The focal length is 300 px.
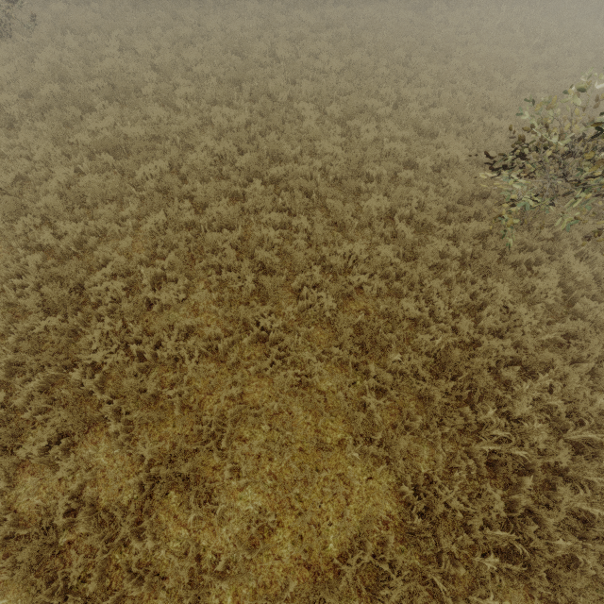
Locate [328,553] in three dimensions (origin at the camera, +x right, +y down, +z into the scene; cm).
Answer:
(39, 362, 434)

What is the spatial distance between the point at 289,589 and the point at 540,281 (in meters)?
7.27

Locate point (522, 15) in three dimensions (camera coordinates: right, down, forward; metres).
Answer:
(13.07, -16.98, 17.91)

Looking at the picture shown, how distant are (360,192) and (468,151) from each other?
4.05 metres

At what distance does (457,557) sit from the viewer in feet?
13.5

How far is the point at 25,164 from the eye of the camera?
812 cm

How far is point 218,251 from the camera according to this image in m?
6.91

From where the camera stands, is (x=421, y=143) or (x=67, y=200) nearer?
(x=67, y=200)

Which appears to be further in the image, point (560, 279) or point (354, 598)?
point (560, 279)

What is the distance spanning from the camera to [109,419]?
4809 mm

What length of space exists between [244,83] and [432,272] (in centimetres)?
1004

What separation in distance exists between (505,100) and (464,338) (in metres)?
10.8

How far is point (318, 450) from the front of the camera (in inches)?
199

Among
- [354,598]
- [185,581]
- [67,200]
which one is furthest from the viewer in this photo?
[67,200]

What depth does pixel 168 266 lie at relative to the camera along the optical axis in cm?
680

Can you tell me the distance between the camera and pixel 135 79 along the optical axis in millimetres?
10773

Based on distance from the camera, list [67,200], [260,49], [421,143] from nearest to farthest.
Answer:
[67,200]
[421,143]
[260,49]

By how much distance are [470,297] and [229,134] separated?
8355 mm

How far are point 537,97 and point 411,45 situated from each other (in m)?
5.80

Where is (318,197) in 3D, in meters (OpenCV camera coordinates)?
(0.46, -2.91, 8.44)

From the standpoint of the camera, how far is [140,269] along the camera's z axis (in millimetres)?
6359

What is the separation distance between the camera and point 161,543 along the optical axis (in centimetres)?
419

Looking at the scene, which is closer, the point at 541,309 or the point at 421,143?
the point at 541,309
